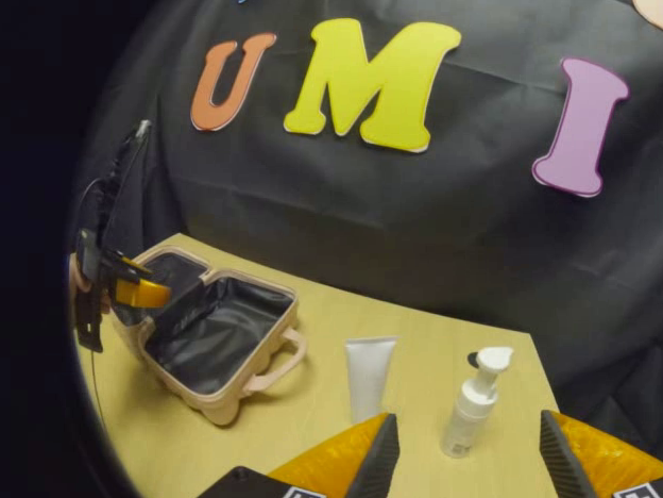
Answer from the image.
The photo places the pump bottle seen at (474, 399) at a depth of 33.8 cm.
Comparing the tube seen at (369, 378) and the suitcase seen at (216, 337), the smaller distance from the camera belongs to the tube.
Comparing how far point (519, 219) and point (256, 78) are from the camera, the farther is point (256, 78).
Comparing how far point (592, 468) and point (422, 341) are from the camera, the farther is point (422, 341).
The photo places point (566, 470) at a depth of 7.1 cm.
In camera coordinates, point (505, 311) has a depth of 74.1 cm.
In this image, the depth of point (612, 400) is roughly 74.7 cm.
